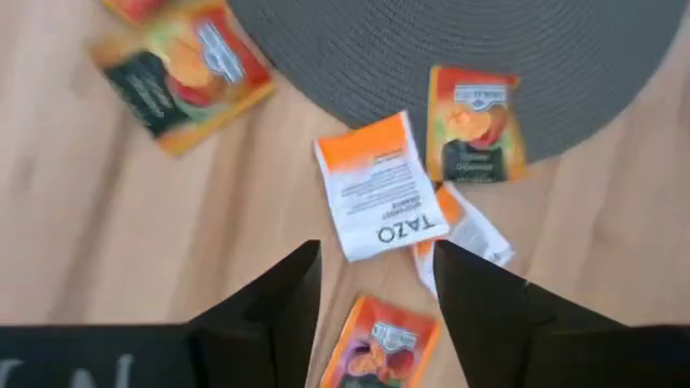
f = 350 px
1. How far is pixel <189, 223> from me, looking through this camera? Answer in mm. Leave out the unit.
205
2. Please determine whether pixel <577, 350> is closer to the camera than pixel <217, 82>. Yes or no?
yes
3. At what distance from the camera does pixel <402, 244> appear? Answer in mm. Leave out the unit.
216
